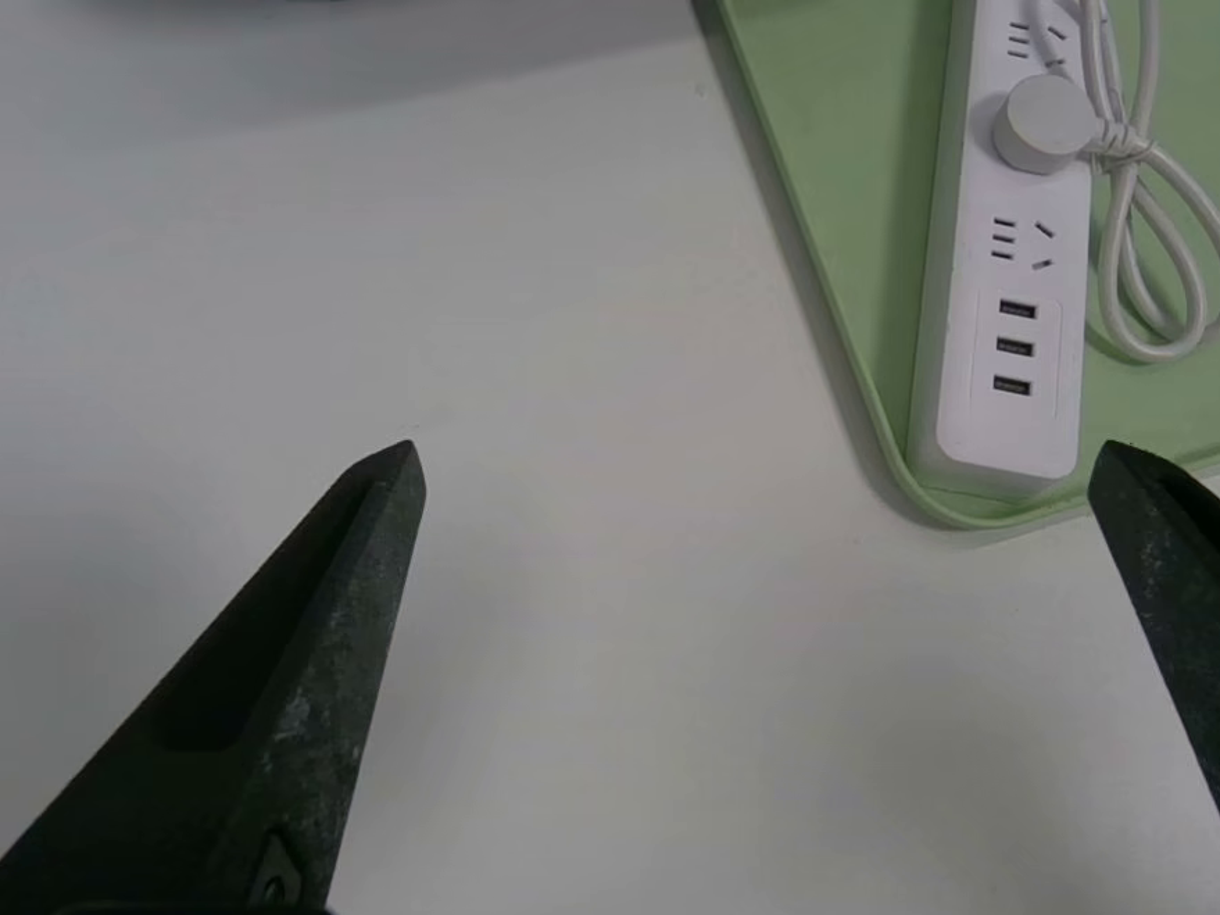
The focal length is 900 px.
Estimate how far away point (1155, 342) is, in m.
0.340
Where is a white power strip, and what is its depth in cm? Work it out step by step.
Pixel: (1002, 307)
Endpoints: (929, 242), (1086, 251)
Apparent span = √((1086 − 929)² + (251 − 242)²) = 157 px
Actual span ≈ 5.3 cm
Depth = focal length × actual span ÷ apparent span = 900 × 5.3 ÷ 157 = 30.4 cm
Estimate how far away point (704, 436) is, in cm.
31.8
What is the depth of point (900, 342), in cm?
33.0
